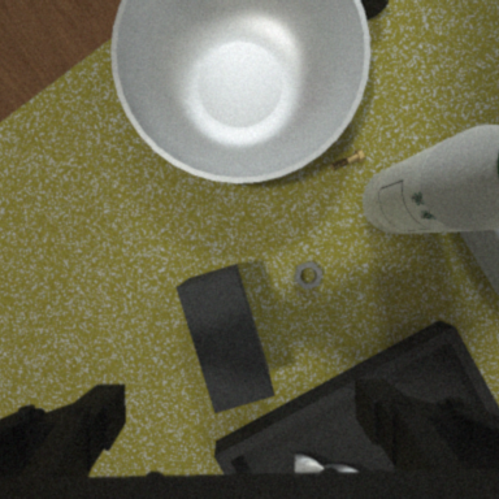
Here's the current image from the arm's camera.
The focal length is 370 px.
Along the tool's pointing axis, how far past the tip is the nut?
10.4 cm
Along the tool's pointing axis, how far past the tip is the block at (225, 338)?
6.0 cm
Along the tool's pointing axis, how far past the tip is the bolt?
10.3 cm
